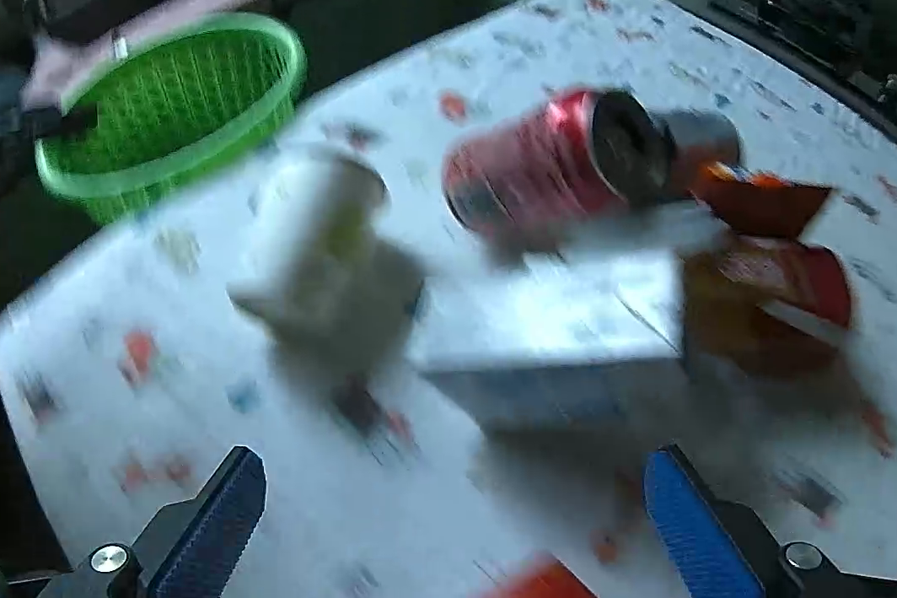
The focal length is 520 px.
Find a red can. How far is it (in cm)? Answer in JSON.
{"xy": [590, 153], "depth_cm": 20.3}
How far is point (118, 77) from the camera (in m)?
0.43
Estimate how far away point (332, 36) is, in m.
0.70
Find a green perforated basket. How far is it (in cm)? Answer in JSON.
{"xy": [206, 93], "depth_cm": 50.6}
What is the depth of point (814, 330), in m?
0.21
